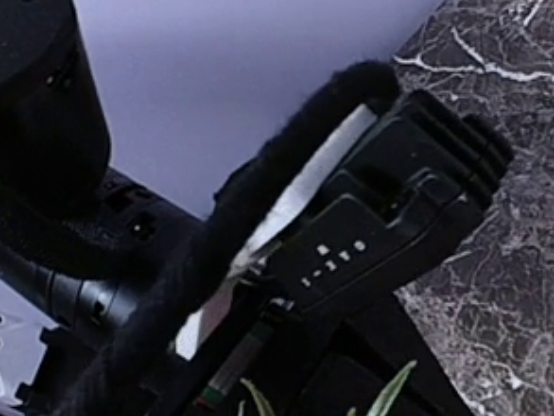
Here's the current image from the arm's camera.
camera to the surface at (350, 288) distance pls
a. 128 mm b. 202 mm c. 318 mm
a
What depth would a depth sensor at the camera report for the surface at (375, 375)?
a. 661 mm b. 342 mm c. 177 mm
c
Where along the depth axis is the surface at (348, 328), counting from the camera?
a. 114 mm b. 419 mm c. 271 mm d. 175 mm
d
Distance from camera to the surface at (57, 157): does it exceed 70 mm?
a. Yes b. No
a
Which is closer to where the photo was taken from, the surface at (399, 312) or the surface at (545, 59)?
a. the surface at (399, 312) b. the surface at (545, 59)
a
